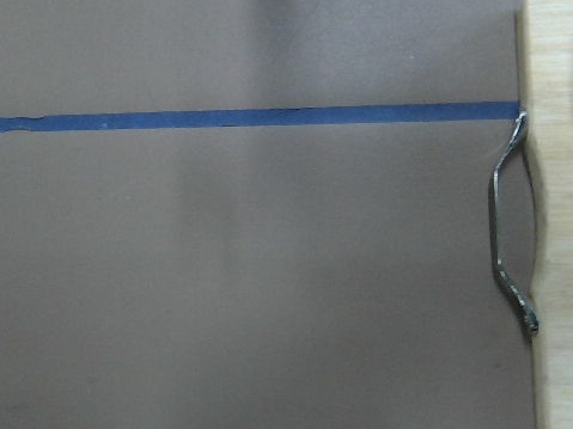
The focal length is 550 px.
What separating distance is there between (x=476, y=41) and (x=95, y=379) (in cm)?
29.6

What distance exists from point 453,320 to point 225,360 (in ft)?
0.424

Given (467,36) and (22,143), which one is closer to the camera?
(467,36)

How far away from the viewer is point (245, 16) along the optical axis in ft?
1.104

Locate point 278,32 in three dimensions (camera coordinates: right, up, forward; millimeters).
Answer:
(-5, 110, 333)

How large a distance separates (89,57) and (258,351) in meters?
0.210

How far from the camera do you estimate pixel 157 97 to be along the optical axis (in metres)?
0.337

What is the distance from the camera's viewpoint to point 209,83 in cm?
33.5

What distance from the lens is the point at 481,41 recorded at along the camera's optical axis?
318mm

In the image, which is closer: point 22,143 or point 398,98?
point 398,98

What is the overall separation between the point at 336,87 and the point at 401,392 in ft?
0.579

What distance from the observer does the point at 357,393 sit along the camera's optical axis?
30.6 centimetres

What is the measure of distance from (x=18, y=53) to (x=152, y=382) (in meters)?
0.225

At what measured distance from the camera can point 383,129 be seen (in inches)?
12.57

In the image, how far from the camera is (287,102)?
32.8 cm

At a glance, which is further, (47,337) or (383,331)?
(47,337)

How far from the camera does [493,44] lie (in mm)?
317

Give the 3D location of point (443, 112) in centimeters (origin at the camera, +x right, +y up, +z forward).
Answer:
(8.9, 5.8, 31.6)

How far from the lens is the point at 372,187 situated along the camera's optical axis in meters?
0.317

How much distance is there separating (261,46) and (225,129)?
0.182 ft

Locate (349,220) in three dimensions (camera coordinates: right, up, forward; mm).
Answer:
(36, -3, 316)
